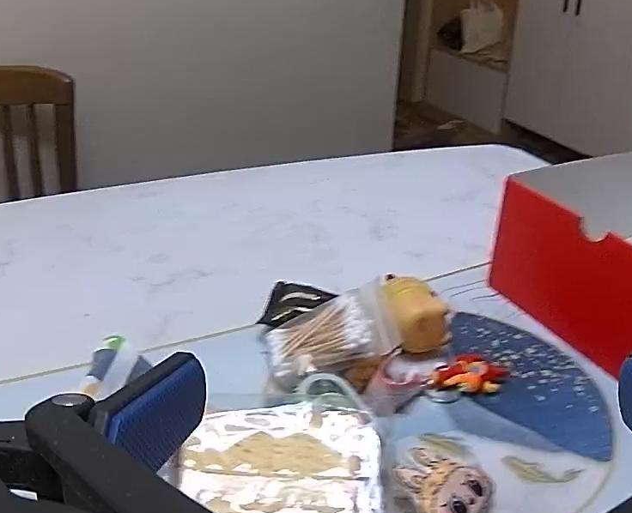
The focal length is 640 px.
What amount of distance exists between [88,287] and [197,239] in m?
0.13

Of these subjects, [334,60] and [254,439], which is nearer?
[254,439]

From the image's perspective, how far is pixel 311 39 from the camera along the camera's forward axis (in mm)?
1473

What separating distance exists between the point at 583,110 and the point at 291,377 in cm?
246.3

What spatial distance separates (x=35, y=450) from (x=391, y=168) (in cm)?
74.7

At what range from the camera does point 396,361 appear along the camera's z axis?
0.48 meters

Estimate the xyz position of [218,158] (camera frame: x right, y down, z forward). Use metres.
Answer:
(-0.233, -0.228, 1.501)

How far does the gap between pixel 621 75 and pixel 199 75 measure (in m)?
1.75

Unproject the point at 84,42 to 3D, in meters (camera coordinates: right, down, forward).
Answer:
(-0.494, -0.430, 1.227)

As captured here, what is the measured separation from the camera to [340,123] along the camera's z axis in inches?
64.04

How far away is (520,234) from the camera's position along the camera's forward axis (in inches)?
20.50

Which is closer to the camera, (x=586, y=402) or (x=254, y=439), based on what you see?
(x=254, y=439)

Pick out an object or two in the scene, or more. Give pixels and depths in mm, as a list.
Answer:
- blue patterned placemat (549, 406): 434 mm
- red keychain (468, 373): 448 mm
- pink monster-face charm (444, 491): 332 mm
- yellow plush toy (416, 316): 462 mm

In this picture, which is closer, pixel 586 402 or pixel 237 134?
pixel 586 402

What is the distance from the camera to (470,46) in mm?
3129

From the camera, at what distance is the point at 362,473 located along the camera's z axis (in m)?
0.34

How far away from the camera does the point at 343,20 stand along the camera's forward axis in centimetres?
148.8

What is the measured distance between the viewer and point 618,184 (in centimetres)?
61.0
